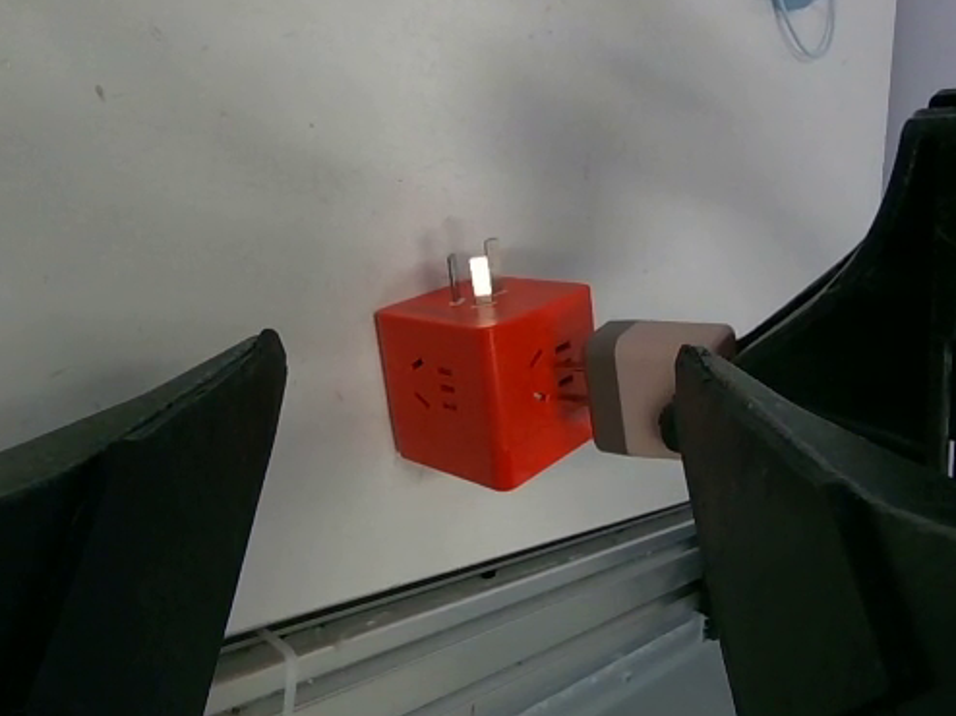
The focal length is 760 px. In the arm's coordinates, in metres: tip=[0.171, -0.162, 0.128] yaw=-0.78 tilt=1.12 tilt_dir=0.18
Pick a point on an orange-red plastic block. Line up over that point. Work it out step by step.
Orange-red plastic block: at (486, 393)
Going straight down, the gripper lands at: (186, 310)
Gap right in the picture ≈ 0.073 m
Gap up in the picture ≈ -0.028 m
Picture right, in the arm's axes = (cos(yaw), sin(yaw)) = (cos(-0.78), sin(-0.78)) = (0.711, -0.703)
Picture up, in the arm's axes = (-sin(yaw), cos(yaw)) = (0.703, 0.711)
Move = gap right · picture right + gap up · picture up = 0.073 · (0.711, -0.703) + (-0.028) · (0.703, 0.711) = (0.032, -0.071) m
Goal = tip + move = (0.171, -0.162) + (0.032, -0.071) = (0.203, -0.233) m
Distance to move = √(0.032² + (-0.071)²) = 0.078 m
Lined up before the move (within 0.02 m)? 0.078 ≥ 0.02, so no
